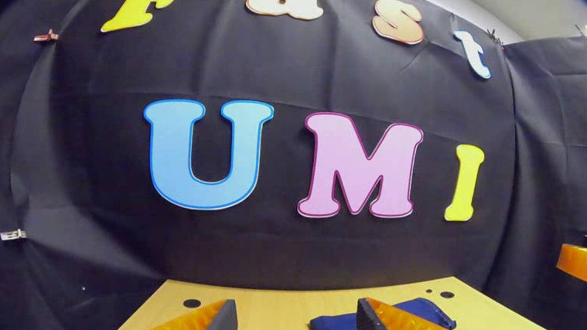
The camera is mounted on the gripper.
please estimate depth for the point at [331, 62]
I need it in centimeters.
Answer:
66.6
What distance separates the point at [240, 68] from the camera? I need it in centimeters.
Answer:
62.7
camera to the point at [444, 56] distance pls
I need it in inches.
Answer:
28.2
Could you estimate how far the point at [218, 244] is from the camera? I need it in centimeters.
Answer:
66.4
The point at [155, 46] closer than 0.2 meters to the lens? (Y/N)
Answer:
N
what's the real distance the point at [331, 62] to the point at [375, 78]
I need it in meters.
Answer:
0.146
